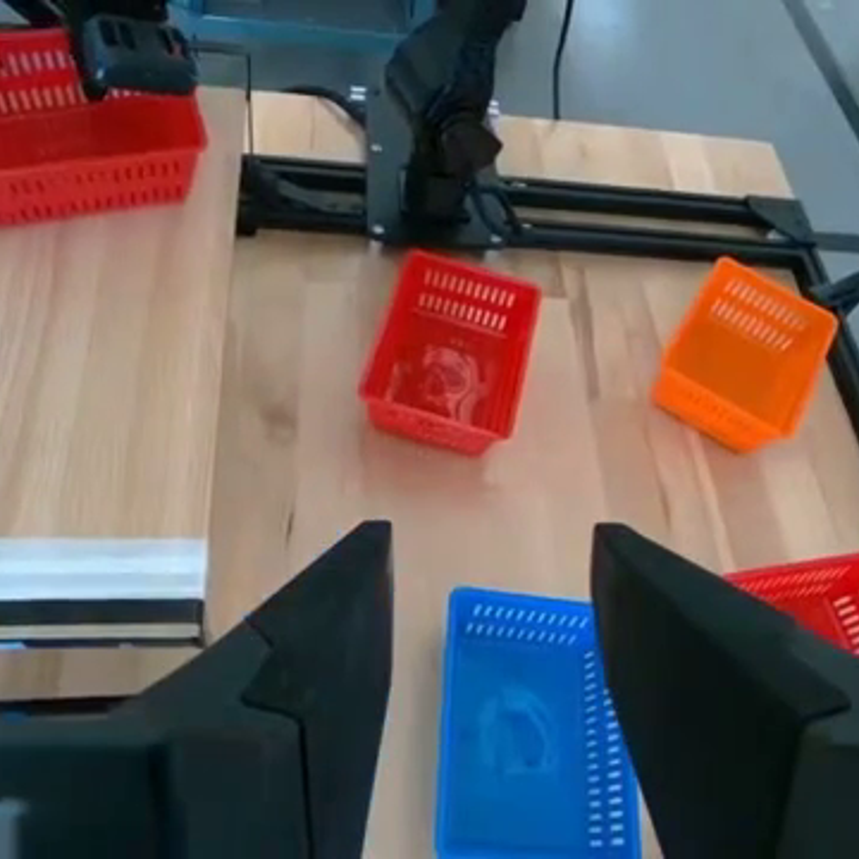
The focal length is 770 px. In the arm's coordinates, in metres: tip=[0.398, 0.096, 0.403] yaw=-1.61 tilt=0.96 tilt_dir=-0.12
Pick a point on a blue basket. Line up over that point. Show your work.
Blue basket: pixel (538, 776)
Spot straight below the gripper: (347, 847)
Offset right in the picture: about 0.119 m
Offset up in the picture: about 0.041 m
Picture right, in the arm's axes = (cos(yaw), sin(yaw)) = (cos(-1.61), sin(-1.61)) = (-0.039, -0.999)
Picture up, in the arm's axes = (-sin(yaw), cos(yaw)) = (0.999, -0.039)
Move = offset right * picture right + offset up * picture up = 0.119 * (-0.039, -0.999) + 0.041 * (0.999, -0.039) = (0.036, -0.120) m
New position = tip + move = (0.398, 0.096) + (0.036, -0.120) = (0.434, -0.024) m
Length of the move = sqrt(0.036^2 + (-0.120)^2) = 0.125 m
Lined up to begin with (within 0.02 m)? 0.125 >= 0.02, so no
